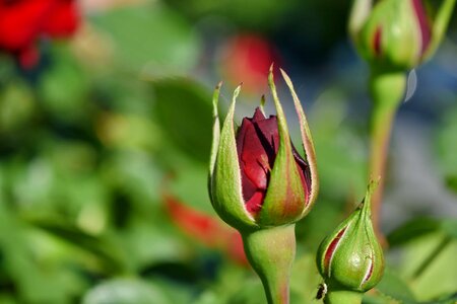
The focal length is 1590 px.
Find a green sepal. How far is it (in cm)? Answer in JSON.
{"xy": [281, 177], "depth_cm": 37.1}
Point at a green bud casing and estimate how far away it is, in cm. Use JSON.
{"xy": [280, 173], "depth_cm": 37.0}
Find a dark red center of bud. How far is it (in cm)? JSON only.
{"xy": [261, 158], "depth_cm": 37.5}
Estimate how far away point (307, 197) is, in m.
0.378
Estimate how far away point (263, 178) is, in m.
0.376
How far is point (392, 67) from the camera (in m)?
0.471
